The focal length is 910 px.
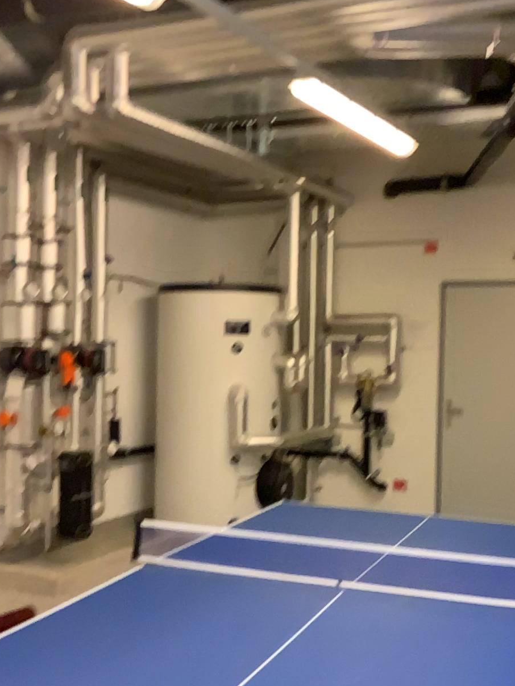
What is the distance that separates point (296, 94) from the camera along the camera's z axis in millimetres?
4458

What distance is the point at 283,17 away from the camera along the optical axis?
395cm

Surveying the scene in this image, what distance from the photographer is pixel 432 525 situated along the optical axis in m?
3.02

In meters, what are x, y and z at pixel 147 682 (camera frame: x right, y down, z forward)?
(-0.26, 0.81, 2.19)

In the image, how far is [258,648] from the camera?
2417 mm

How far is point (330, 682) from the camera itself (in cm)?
219

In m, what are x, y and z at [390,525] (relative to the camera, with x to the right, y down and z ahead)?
(0.45, 0.62, 3.07)

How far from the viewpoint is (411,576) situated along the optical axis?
2896 mm

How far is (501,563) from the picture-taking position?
281 cm

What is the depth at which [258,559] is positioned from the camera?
3.08m

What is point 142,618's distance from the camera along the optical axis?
105 inches
